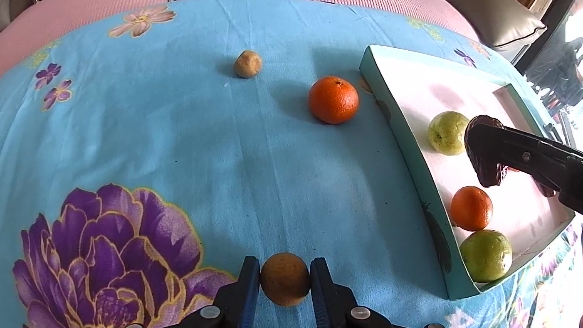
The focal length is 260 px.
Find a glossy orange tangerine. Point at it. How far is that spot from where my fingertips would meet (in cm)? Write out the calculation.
Where the fingertips would meet: pixel (281, 263), depth ~ 13.1 cm
Glossy orange tangerine: pixel (334, 99), depth ~ 17.1 cm
Forward = object depth - fingertip depth = 17.1 - 13.1 = 4.0 cm
Right of the fingertips ~ 3.8 cm
Down from the fingertips ~ -10.5 cm
Distance = sqrt(forward**2 + right**2 + down**2) = sqrt(4.0**2 + 3.8**2 + (-10.5)**2) = 11.9 cm
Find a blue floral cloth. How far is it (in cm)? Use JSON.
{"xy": [178, 137], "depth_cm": 16.8}
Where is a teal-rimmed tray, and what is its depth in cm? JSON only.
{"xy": [386, 99], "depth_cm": 18.9}
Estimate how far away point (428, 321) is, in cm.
13.6
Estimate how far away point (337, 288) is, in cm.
9.1
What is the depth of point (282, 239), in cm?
14.8
